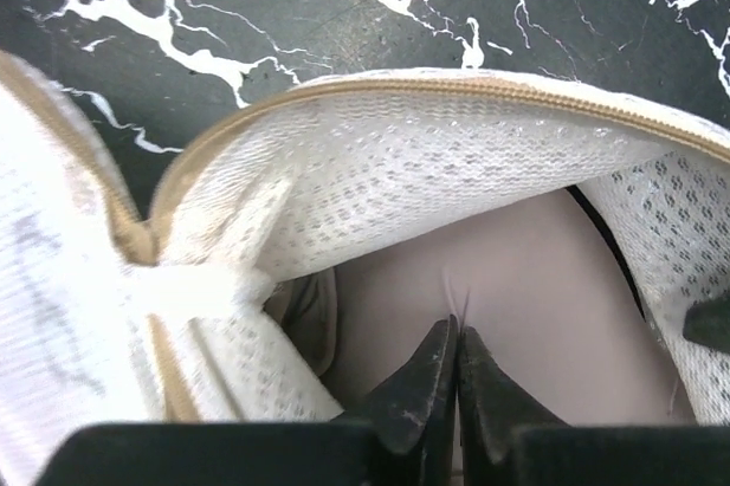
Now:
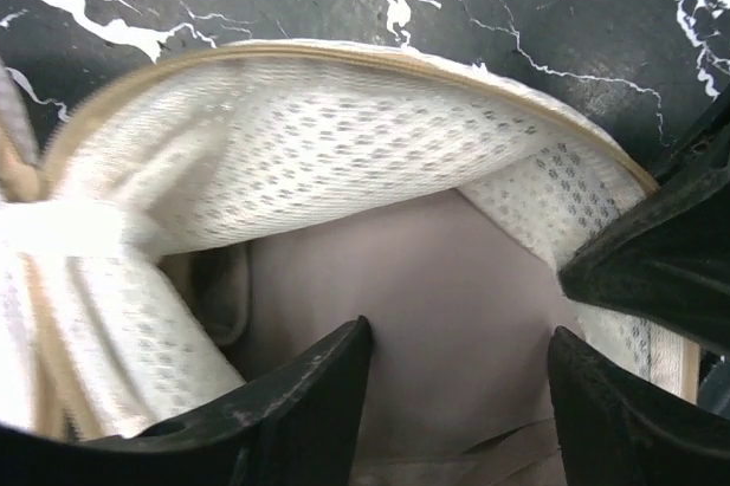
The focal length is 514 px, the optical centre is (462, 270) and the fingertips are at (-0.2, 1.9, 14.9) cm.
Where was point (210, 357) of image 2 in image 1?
[318, 397]
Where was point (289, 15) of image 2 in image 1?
[369, 53]
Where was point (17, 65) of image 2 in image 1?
[98, 90]
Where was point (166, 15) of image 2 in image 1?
[251, 48]
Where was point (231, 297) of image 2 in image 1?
[320, 317]
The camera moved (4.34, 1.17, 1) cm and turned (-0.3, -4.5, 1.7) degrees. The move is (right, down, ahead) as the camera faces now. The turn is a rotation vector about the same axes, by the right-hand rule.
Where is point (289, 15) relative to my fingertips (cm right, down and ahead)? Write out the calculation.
Same point in image 1: (369, 53)
Lens distortion: small
With the camera's turn undone = (369, 53) rotated by (0.3, 4.5, -1.7) degrees = (404, 55)
Shift in x = 404 − 289 = 115 px
Pixels from centre = 404 − 462 = -58 px
Depth = (focal length × move right − pixels from centre × move ahead) / shift = (514 × 4.34 − (-58) × 1) / 115 = (2230.76 − (-58)) / 115 = 2288.76 / 115 = 19.9 cm
Right of the camera ≈ -6.8 cm
Down from the camera ≈ -10.0 cm
From the fingertips = (right, down, depth) − fingertips = (-6.8, -10.0, 19.9) − (-0.2, 1.9, 14.9) = (-6.6, -11.9, 5.0) cm
Would closing now pinch that exact spot? no
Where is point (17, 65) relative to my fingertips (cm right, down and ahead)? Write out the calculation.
Same point in image 1: (98, 90)
Lens distortion: small
With the camera's turn undone = (98, 90) rotated by (0.3, 4.5, -1.7) degrees = (150, 106)
Shift in x = 150 − 17 = 133 px
Pixels from centre = 150 − 462 = -312 px
Depth = (focal length × move right − pixels from centre × move ahead) / shift = (514 × 4.34 − (-312) × 1) / 133 = (2230.76 − (-312)) / 133 = 2542.76 / 133 = 19.1 cm
Right of the camera ≈ -16.8 cm
Down from the camera ≈ -7.8 cm
From the fingertips = (right, down, depth) − fingertips = (-16.8, -7.8, 19.1) − (-0.2, 1.9, 14.9) = (-16.6, -9.7, 4.2) cm
Would closing now pinch that exact spot? no
